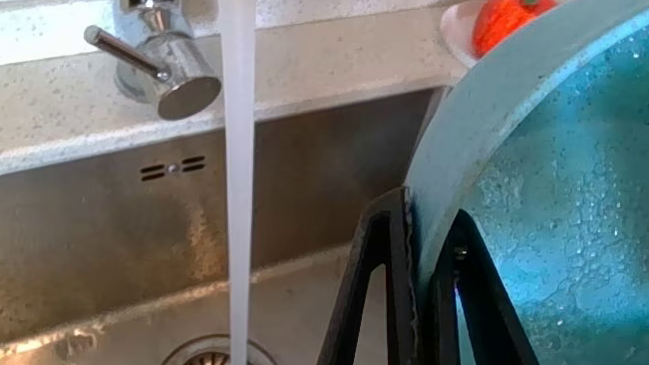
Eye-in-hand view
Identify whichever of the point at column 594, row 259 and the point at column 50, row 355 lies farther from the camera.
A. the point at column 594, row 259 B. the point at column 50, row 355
B. the point at column 50, row 355
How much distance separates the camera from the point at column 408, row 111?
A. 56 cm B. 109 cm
A. 56 cm
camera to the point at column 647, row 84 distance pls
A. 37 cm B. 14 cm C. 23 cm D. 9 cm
B. 14 cm
